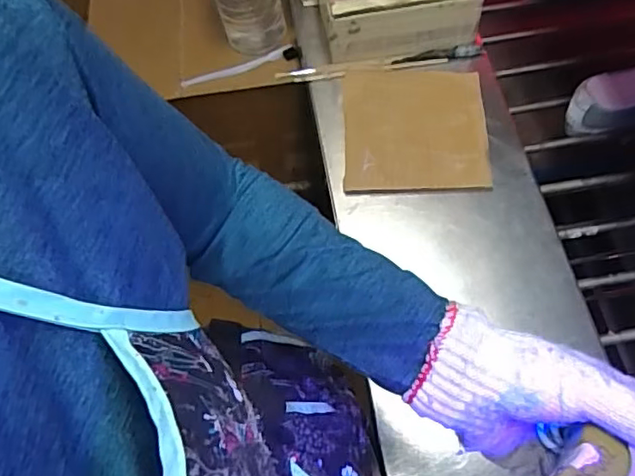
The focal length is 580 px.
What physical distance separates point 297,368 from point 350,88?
40.4 centimetres

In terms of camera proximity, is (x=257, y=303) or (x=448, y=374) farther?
(x=257, y=303)

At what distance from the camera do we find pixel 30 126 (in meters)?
0.175

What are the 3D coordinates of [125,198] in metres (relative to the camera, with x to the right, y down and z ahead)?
(-0.066, -0.014, 0.206)

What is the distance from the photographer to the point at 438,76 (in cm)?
74.1

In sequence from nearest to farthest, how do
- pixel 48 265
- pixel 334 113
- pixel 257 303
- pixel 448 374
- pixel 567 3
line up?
pixel 48 265, pixel 448 374, pixel 257 303, pixel 334 113, pixel 567 3

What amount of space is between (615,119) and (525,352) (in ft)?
1.759

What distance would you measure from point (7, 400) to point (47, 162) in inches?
2.71

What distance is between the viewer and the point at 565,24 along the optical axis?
0.849m

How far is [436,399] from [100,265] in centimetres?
19.2

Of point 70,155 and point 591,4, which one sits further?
point 591,4

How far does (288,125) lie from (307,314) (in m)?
0.679

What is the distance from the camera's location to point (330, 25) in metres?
0.705

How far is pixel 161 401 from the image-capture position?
181 mm

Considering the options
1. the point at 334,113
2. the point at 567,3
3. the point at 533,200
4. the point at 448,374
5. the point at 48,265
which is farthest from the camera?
the point at 567,3

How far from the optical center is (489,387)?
29.6 cm

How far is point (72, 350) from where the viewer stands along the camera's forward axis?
182mm

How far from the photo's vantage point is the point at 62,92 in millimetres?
181

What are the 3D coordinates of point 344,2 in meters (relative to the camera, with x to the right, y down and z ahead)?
(0.035, -0.284, 0.687)

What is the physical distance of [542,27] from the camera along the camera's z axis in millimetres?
844

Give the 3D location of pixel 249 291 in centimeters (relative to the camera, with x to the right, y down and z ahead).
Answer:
(-4.2, 3.4, 37.4)

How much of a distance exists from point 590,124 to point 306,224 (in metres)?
0.519

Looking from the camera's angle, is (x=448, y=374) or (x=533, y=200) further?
(x=533, y=200)
